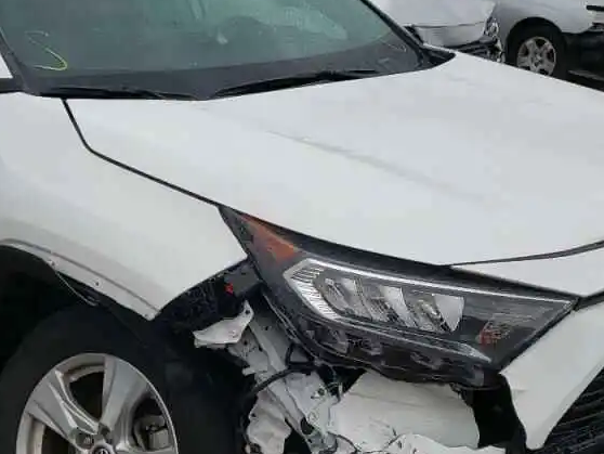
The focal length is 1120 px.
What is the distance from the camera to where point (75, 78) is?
2820 mm

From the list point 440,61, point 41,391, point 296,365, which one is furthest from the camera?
point 440,61

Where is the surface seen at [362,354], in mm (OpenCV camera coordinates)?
(112, 241, 2110)

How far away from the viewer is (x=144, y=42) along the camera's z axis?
10.1 ft

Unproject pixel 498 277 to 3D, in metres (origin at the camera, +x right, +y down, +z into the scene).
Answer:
(0.37, 0.10, 2.15)

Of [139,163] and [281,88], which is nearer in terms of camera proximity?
[139,163]

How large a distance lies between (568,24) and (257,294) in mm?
9481

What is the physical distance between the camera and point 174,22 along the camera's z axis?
3221 millimetres

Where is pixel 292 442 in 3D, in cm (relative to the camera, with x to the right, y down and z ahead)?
(-2, 42, 218)

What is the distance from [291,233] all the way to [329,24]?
1541 mm

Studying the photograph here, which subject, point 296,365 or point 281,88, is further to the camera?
point 281,88

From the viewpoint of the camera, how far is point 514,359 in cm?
211

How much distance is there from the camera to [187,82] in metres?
2.91

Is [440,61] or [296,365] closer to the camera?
[296,365]

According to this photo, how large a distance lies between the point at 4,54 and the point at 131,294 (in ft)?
2.79

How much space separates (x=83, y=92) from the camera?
2.76 m

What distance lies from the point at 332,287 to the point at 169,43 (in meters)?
1.21

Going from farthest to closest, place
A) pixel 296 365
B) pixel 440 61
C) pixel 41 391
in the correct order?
pixel 440 61 → pixel 41 391 → pixel 296 365

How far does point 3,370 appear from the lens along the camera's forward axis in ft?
9.24

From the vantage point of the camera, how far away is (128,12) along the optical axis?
125 inches

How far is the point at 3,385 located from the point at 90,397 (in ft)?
0.83

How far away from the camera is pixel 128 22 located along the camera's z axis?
3.14 m

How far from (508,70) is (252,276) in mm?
1734
